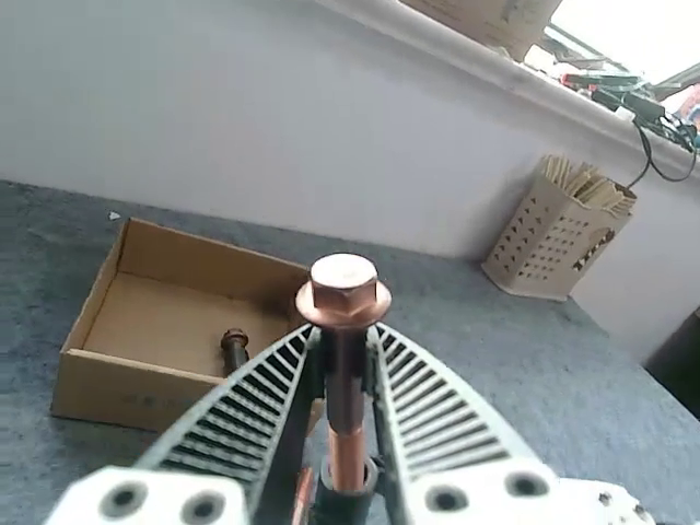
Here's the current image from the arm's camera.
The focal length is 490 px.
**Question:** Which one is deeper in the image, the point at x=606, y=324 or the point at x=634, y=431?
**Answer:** the point at x=606, y=324

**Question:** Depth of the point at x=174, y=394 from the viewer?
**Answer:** 0.286 meters

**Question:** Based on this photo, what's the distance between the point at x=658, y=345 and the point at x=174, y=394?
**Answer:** 1.083 meters

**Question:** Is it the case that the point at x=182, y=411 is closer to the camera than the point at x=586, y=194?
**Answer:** yes

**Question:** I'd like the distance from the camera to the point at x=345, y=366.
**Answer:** 0.117 meters

